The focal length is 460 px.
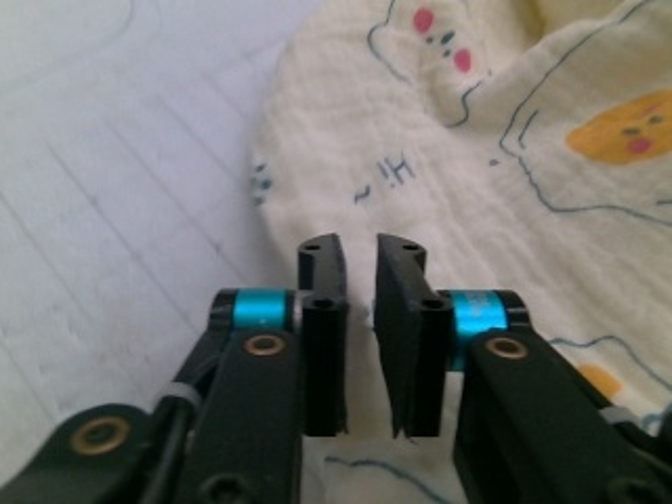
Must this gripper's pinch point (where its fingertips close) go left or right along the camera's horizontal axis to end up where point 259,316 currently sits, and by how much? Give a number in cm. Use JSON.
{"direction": "left", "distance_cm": 1.7}

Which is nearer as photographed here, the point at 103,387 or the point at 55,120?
the point at 103,387

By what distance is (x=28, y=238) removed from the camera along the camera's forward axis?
4.91 inches

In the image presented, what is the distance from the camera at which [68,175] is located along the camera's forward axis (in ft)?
0.447

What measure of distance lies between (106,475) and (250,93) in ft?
0.472

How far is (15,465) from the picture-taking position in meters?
0.100

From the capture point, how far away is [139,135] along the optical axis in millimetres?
148

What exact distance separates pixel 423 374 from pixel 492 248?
0.067m

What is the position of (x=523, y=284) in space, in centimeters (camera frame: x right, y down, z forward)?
(5.2, 0.9, 13.0)

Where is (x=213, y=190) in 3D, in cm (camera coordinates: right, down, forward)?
(-3.9, -2.0, 14.3)

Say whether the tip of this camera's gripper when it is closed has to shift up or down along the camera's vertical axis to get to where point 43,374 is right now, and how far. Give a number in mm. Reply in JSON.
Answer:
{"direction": "down", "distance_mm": 23}

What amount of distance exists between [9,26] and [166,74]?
2.38 inches

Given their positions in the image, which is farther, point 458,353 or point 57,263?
point 57,263

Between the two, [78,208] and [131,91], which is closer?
[78,208]

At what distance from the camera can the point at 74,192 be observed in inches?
5.28

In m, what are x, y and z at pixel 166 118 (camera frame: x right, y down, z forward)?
(-0.058, -0.046, 0.153)

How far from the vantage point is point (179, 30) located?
0.173 metres

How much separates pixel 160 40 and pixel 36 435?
0.140 m

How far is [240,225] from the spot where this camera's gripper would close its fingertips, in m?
0.044

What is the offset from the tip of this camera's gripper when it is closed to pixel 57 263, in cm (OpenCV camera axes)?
(-8.2, -0.4, 0.9)

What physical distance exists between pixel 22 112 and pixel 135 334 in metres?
0.088

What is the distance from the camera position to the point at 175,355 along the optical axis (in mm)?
118

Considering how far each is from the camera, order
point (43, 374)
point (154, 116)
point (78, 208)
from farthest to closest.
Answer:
point (154, 116) > point (78, 208) > point (43, 374)

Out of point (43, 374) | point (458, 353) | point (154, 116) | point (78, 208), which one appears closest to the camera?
point (458, 353)

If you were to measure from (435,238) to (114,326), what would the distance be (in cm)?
9.1

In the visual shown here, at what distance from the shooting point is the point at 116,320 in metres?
0.120

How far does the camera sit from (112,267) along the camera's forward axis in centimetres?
12.6
